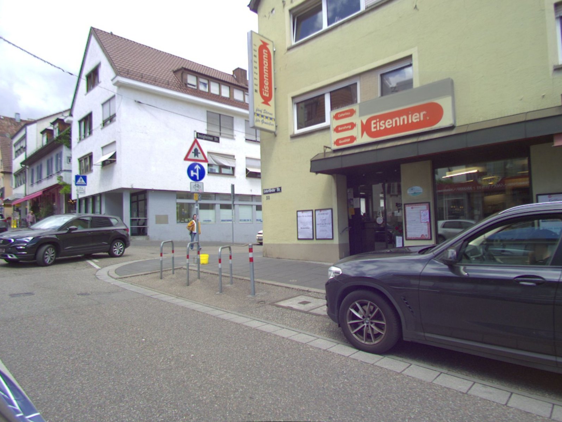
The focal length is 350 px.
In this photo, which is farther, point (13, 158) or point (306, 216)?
point (13, 158)

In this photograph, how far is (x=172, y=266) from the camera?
10.5 metres

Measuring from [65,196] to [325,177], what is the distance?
2560 centimetres

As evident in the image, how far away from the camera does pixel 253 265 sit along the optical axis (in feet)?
34.2

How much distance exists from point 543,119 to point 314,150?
227 inches

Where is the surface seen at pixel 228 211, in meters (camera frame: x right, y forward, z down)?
(-3.72, 24.78, 0.02)

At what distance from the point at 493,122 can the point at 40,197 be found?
125 feet

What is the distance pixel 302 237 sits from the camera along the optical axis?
1084 centimetres

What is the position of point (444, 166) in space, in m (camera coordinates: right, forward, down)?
(3.87, 8.25, -1.01)

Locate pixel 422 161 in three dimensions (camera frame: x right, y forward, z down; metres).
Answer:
(3.40, 8.41, -1.16)

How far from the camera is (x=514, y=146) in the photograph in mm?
7169

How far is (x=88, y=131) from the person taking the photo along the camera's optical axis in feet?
80.0

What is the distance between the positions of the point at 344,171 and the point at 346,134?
3.80 ft

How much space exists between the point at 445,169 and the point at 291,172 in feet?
15.0

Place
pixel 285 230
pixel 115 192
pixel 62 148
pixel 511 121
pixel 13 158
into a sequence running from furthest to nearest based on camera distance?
pixel 13 158 → pixel 62 148 → pixel 115 192 → pixel 285 230 → pixel 511 121

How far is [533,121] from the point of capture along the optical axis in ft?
20.0

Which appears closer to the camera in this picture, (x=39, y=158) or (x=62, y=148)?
(x=62, y=148)

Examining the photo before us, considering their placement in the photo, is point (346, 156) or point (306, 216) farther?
point (306, 216)

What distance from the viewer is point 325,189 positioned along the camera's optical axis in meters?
10.2

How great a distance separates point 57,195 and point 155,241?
47.3ft

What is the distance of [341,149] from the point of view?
352 inches

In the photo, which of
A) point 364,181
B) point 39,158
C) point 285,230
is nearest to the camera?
point 364,181

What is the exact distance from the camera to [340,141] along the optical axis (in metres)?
8.86
